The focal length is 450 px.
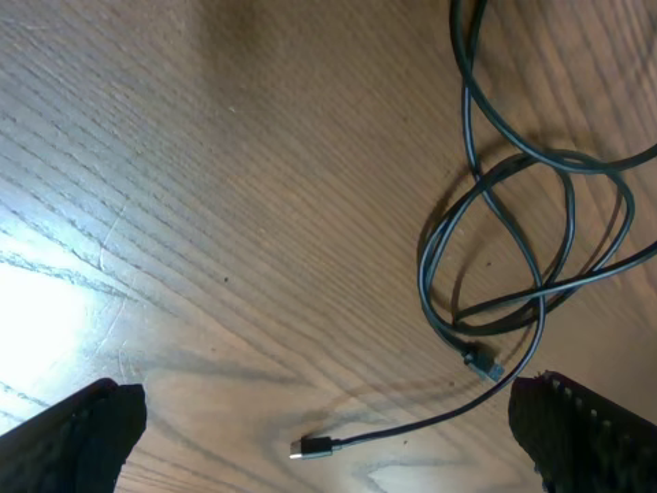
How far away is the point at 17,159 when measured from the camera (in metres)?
0.17

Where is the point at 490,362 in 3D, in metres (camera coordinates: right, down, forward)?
(0.114, 0.082, 0.313)

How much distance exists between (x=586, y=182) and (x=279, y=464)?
265 mm

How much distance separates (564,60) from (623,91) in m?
0.05

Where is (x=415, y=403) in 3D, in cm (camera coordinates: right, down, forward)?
(6.0, 10.9, 30.9)

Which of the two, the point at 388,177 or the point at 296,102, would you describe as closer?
the point at 296,102

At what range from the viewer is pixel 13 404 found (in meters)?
0.21

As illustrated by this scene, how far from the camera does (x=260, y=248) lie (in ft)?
0.72

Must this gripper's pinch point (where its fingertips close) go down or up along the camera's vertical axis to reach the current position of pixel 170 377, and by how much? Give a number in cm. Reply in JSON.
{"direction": "down", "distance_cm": 3.6}

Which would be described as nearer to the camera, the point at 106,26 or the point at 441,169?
the point at 106,26

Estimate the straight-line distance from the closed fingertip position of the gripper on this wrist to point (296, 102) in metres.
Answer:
0.14

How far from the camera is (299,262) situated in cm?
23.0

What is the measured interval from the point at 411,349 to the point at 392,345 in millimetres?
16

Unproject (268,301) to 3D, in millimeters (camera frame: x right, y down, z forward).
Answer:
(-31, 29, 235)

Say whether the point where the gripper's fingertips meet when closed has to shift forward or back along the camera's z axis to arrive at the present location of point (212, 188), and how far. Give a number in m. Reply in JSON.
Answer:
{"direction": "forward", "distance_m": 0.105}

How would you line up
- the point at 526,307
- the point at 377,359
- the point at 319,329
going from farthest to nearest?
the point at 526,307 > the point at 377,359 > the point at 319,329

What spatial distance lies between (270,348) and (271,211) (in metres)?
0.08

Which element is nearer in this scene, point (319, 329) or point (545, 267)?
point (319, 329)

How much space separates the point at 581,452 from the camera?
0.07m

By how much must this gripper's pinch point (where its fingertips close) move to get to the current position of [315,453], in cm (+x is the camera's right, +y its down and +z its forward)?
(-0.7, 10.1, 19.3)

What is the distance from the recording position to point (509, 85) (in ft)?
0.74

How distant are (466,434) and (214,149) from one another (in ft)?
0.94

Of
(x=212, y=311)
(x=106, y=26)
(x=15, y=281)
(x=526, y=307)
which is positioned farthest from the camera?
(x=526, y=307)

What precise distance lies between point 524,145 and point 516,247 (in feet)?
0.23

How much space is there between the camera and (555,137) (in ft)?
0.82

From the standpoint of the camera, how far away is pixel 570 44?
0.746 ft

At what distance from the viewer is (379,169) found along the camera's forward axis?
223 millimetres
